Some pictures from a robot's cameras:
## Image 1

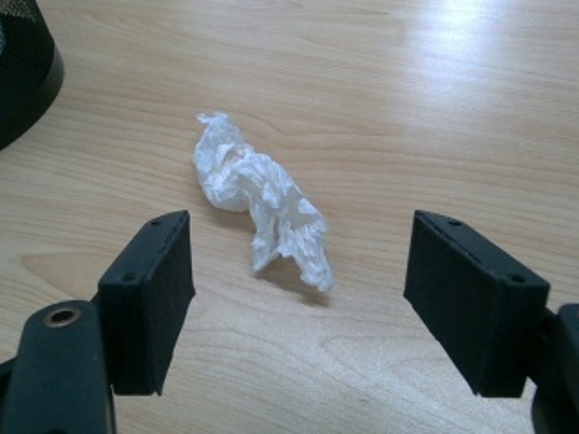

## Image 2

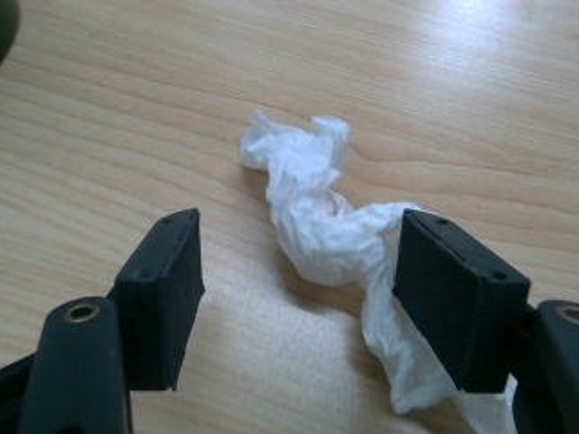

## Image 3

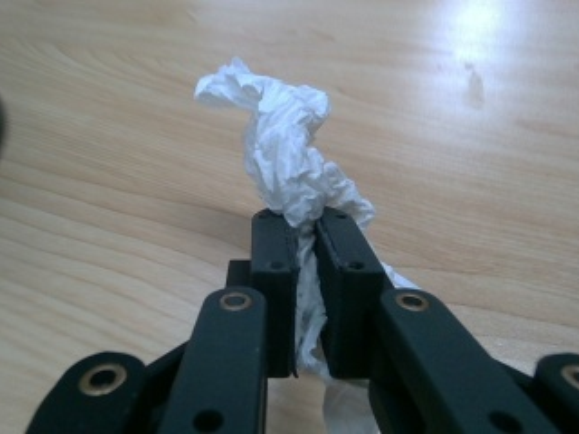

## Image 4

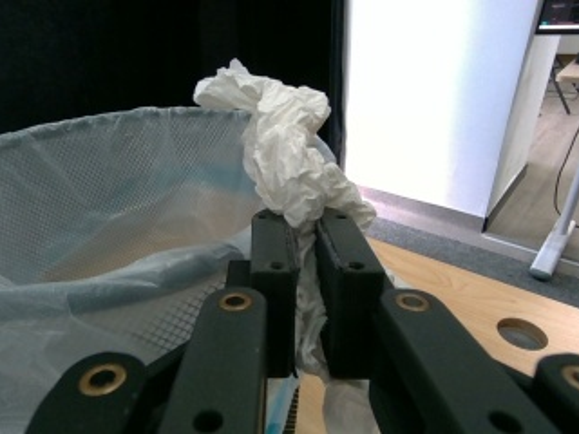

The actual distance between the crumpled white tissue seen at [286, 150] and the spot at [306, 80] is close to 160.3cm.
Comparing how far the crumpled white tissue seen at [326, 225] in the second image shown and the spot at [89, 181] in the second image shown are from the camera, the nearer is the crumpled white tissue seen at [326, 225] in the second image shown.
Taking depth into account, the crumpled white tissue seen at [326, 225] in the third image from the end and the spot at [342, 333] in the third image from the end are 3.8cm apart.
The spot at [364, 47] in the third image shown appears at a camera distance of 24.2cm.
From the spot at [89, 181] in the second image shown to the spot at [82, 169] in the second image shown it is 0.7cm.
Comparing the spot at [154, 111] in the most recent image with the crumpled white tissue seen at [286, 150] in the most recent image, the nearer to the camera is the crumpled white tissue seen at [286, 150] in the most recent image.
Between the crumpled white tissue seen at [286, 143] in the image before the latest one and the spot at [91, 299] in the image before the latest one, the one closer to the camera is the crumpled white tissue seen at [286, 143] in the image before the latest one.
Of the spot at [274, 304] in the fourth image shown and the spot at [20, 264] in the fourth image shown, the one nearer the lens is the spot at [274, 304] in the fourth image shown.
